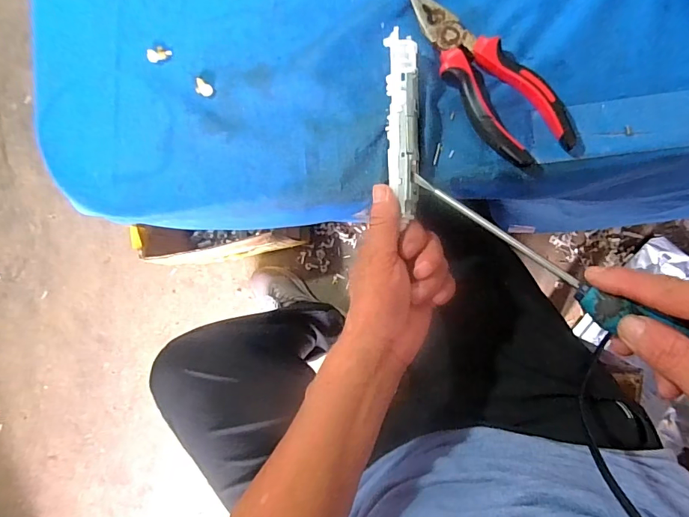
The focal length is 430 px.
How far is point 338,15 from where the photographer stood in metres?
0.357

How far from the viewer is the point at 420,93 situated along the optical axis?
0.326 metres

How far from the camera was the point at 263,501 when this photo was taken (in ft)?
0.969

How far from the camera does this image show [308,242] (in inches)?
40.31

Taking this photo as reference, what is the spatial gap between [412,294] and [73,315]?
3.736ft

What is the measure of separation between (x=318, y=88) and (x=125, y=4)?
20.4 centimetres

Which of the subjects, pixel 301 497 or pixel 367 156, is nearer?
pixel 301 497

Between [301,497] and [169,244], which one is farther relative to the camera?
[169,244]

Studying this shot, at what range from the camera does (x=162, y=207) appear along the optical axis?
395 millimetres

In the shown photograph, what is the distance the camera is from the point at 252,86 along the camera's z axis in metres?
0.374

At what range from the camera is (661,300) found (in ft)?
0.701

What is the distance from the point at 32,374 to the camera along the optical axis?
1.190m

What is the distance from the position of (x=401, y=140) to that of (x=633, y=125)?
17.3cm

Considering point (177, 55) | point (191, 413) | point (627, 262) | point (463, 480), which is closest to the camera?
point (463, 480)

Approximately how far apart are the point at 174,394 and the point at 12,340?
91.2 cm

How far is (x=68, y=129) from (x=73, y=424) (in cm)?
99.8

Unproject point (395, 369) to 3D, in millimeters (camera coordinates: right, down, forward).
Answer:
(38, 81, 312)

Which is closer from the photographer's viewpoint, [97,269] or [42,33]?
[42,33]

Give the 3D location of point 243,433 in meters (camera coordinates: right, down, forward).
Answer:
(-0.109, 0.193, 0.486)

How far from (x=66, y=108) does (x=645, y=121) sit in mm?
489

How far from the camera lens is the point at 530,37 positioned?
0.317m

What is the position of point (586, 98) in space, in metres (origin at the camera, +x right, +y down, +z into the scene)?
(0.183, -0.121, 0.304)

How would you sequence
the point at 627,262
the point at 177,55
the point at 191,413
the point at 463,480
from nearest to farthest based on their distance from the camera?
the point at 463,480
the point at 177,55
the point at 191,413
the point at 627,262
